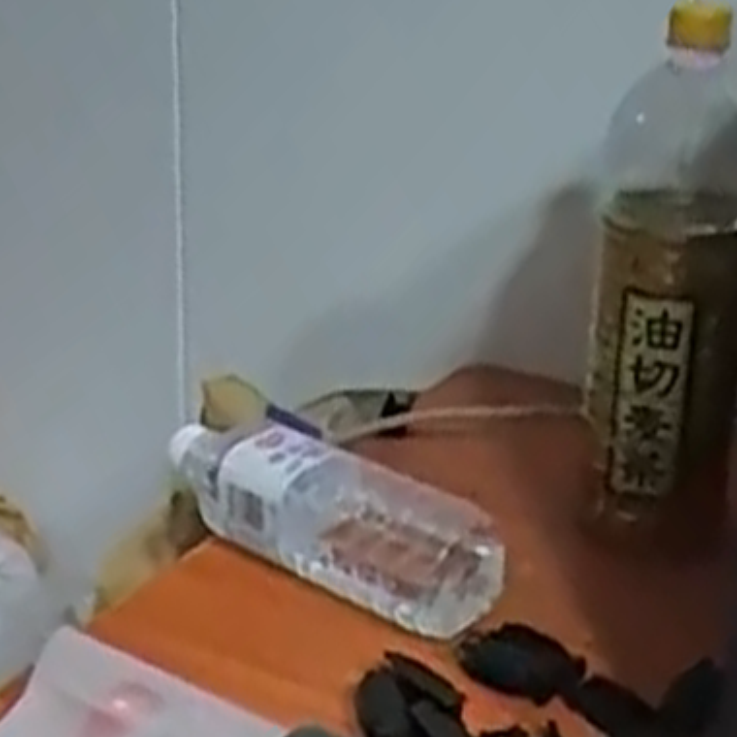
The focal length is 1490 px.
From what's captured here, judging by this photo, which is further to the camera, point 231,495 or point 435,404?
point 435,404

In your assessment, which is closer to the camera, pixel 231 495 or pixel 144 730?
pixel 144 730

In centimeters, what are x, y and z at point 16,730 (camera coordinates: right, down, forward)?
(-14.8, 15.2, 62.2)

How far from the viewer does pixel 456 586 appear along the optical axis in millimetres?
719

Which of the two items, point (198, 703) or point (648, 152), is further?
point (648, 152)

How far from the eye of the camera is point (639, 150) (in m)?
0.76

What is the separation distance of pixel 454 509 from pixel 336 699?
0.368ft

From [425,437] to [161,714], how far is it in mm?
313

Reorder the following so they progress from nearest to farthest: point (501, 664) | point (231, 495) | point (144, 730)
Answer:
1. point (144, 730)
2. point (501, 664)
3. point (231, 495)

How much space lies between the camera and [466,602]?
2.368 ft

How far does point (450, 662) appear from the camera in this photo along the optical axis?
702 millimetres

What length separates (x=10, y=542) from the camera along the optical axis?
1253 millimetres

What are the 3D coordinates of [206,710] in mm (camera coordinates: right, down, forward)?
(-69, 146, 635)

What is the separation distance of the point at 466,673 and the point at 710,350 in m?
0.20

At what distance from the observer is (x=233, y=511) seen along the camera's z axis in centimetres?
77.9

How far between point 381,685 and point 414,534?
90 mm

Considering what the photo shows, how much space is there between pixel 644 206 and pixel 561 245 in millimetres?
215

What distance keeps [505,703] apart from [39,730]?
0.669 ft

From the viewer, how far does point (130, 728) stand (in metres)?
0.63

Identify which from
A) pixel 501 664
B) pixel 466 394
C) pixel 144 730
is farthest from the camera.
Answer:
pixel 466 394

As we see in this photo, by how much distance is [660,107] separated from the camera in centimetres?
74.3

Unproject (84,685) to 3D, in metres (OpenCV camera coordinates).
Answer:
(-0.122, 0.136, 0.639)

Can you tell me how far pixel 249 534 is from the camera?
77.5 centimetres
